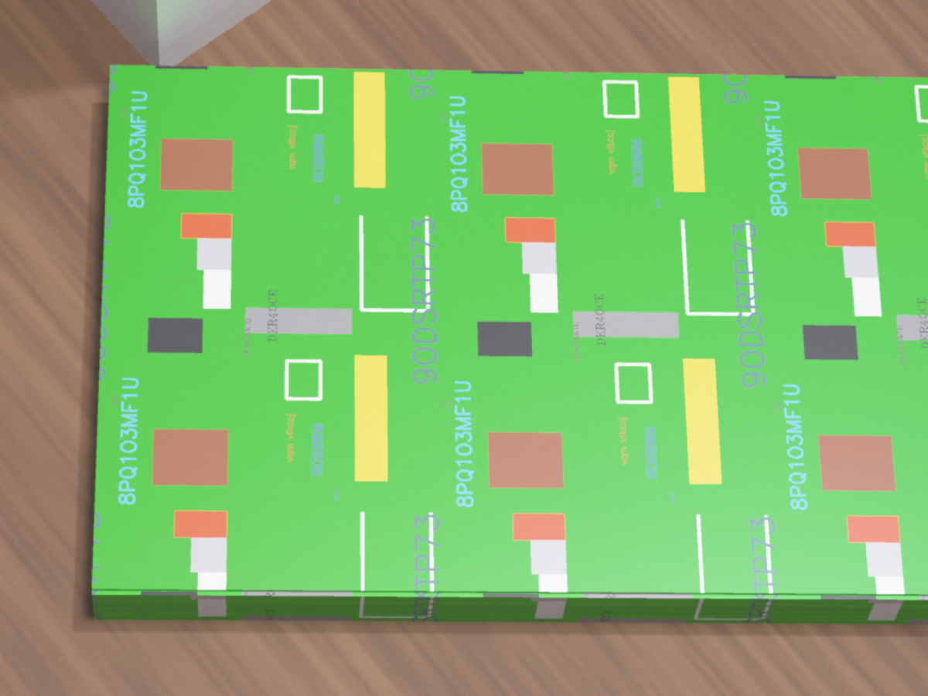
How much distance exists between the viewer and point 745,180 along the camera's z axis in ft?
2.73

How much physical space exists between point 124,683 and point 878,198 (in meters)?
0.22

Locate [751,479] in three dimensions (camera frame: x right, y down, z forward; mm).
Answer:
(69, 31, 794)

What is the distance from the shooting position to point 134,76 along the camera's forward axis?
83.4 cm

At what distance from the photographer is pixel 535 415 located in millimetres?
799

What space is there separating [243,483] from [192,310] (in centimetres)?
4.8

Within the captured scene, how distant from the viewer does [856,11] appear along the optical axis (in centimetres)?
87.5

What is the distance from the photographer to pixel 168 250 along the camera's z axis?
2.666 ft

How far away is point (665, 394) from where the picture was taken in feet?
2.63

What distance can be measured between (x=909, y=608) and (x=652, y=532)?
0.06m

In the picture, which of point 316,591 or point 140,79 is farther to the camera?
point 140,79

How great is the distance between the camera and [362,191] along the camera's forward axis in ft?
2.70

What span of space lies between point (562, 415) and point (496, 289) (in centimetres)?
3.7

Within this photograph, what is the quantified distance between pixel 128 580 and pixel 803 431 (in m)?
0.17

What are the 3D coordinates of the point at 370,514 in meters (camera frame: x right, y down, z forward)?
(-0.022, 0.039, 0.785)

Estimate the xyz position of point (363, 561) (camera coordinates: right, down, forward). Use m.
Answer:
(-0.024, 0.050, 0.779)

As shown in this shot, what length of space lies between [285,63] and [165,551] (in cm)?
14.7

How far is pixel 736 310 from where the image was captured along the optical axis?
81.5 cm

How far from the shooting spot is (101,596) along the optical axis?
0.77m
